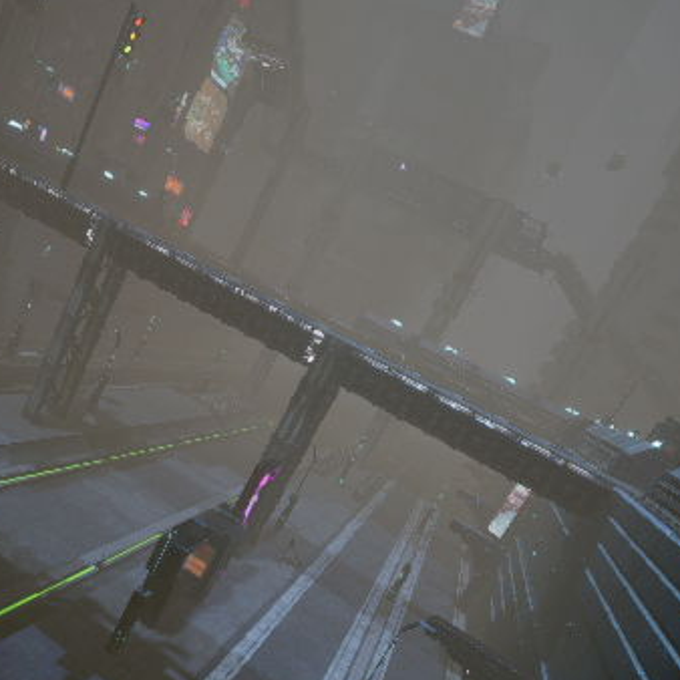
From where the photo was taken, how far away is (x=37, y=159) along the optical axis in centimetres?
4499

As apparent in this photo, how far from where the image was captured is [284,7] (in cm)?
6437

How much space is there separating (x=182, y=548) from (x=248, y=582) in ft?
31.4

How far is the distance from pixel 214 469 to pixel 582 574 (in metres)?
28.0

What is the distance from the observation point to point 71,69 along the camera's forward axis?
5808cm

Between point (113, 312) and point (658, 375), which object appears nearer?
point (113, 312)

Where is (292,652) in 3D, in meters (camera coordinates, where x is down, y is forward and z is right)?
(13.10, 25.25, -1.96)

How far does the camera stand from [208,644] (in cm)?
2256

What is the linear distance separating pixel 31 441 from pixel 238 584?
44.3ft

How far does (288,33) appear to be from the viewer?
217ft

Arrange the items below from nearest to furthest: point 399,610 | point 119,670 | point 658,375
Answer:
point 119,670, point 399,610, point 658,375

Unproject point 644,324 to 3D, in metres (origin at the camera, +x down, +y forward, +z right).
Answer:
(-0.68, 83.20, 34.16)

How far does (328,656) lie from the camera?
87.0 feet

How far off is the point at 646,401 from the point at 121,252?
69308mm

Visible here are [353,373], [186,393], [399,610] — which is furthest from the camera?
[186,393]

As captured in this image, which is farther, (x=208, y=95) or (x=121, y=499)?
(x=208, y=95)

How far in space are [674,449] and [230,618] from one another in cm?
2367

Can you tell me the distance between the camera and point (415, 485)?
71.0m

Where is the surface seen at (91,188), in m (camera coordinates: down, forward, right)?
(-11.89, 51.30, -20.07)

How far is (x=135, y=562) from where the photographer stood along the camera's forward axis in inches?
1066

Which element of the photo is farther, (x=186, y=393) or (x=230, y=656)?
(x=186, y=393)

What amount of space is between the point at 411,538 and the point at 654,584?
34050 mm

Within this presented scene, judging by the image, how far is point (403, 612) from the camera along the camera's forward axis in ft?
117
